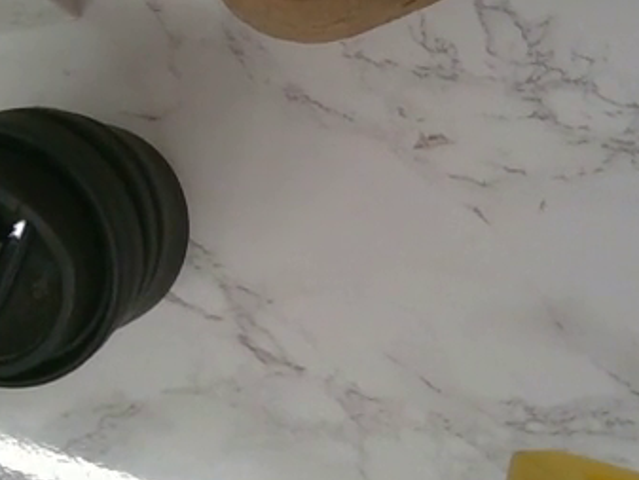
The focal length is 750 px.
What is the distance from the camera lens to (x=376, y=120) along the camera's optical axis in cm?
30.4

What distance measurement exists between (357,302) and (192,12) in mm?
139

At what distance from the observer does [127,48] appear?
1.011 ft

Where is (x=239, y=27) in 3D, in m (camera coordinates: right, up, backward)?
(-0.033, 0.089, -0.306)

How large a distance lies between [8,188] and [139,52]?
0.412 ft

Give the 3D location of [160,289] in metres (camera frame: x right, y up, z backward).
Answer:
(-0.064, -0.020, -0.294)

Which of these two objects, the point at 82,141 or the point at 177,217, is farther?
the point at 177,217

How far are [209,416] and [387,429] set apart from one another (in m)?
0.073

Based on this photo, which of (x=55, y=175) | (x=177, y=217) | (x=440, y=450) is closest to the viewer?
(x=55, y=175)

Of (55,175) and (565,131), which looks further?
(565,131)

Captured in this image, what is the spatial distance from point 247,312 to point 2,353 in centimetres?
11.2

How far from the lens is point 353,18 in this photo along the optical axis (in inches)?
9.33

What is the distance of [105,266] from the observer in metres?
0.222

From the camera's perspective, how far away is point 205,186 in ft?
1.016

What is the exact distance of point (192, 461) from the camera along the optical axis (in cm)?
31.6

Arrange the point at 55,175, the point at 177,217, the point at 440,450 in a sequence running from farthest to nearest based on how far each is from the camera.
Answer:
the point at 440,450 > the point at 177,217 > the point at 55,175

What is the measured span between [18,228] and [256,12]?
10.1 cm

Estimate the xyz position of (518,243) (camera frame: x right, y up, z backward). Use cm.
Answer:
(7.7, -0.1, -30.4)

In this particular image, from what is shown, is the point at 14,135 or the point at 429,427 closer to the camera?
the point at 14,135

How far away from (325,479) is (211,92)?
0.166 metres

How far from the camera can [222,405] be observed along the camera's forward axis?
0.314 meters

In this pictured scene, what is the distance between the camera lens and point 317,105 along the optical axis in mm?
305

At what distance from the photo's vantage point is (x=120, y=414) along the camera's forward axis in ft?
1.039
